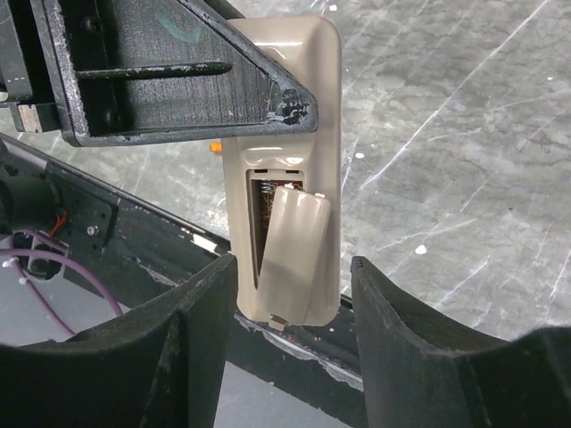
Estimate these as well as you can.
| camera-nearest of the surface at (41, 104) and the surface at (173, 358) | the surface at (173, 358) |
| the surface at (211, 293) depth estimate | 10.7 centimetres |
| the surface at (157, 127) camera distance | 14.4 centimetres |
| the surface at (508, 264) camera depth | 33.5 centimetres |
